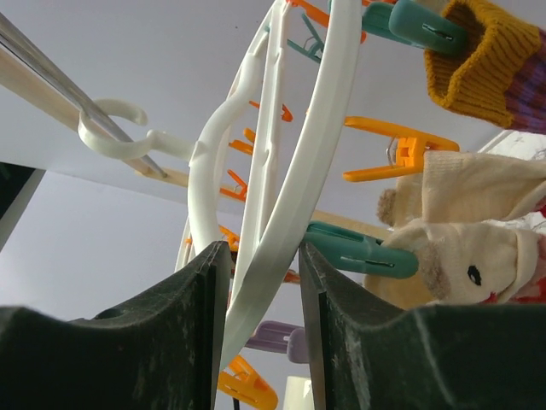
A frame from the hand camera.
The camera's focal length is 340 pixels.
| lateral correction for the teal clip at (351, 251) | right |
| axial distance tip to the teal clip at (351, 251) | 0.4 in |
